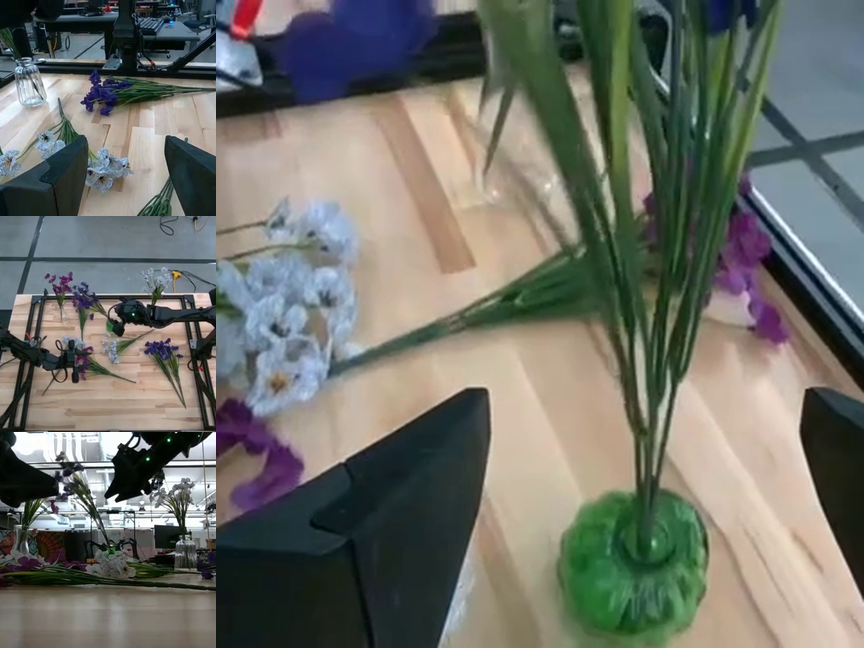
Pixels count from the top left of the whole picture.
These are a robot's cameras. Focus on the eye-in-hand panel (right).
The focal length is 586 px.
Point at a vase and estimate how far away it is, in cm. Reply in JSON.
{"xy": [634, 567], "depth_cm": 22.0}
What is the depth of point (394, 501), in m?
0.07
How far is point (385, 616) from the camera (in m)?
0.07
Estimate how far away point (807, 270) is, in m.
0.39
